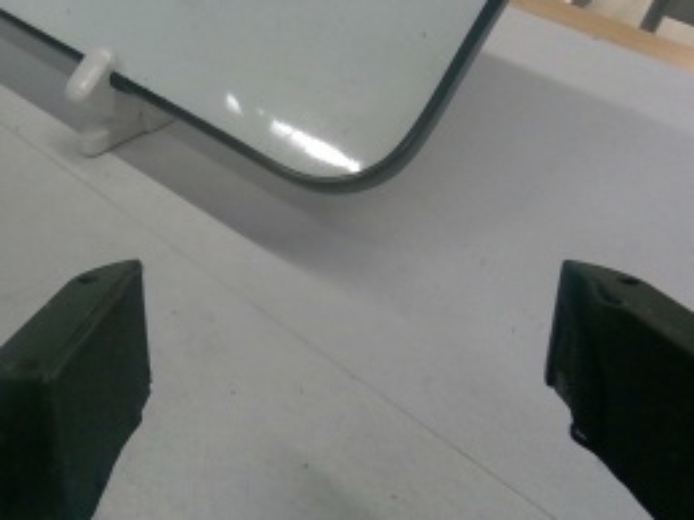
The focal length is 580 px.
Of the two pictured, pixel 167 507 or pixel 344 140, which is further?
pixel 344 140

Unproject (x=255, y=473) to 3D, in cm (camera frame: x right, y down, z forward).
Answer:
(-2.3, 5.4, 14.5)

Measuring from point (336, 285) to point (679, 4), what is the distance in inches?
64.91

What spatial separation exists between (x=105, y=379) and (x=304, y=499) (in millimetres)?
80

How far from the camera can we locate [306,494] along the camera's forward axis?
0.472 ft

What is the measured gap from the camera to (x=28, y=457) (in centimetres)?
6.5

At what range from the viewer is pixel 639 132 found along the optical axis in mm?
293

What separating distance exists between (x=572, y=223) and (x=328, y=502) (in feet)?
0.49

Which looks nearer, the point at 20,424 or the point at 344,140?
the point at 20,424

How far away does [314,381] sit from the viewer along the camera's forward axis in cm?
16.7

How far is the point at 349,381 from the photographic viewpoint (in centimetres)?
16.9

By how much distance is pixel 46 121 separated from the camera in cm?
23.1

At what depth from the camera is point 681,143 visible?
29.1 centimetres

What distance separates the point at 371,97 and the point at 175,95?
70 millimetres

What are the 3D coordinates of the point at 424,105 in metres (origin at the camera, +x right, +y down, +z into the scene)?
(0.023, -0.046, 0.177)

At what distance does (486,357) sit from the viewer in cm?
18.4

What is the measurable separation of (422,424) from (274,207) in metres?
0.10

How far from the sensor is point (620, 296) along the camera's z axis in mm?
88

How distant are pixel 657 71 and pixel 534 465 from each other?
0.897 ft

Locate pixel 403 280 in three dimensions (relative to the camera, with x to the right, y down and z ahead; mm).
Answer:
(19, 7, 201)

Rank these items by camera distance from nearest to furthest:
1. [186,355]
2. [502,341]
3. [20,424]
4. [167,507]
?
[20,424], [167,507], [186,355], [502,341]

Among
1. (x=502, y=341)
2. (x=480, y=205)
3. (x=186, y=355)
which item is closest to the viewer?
(x=186, y=355)

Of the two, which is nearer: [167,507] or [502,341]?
[167,507]
